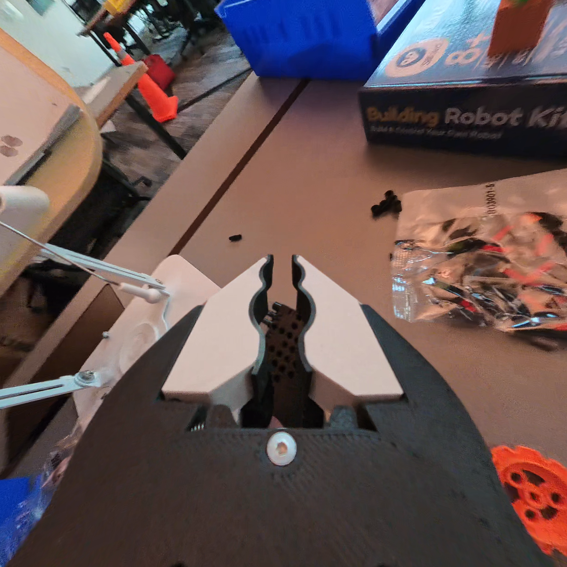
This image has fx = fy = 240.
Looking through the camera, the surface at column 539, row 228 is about 6.2 inches away.
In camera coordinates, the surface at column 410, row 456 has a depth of 1.9 inches.
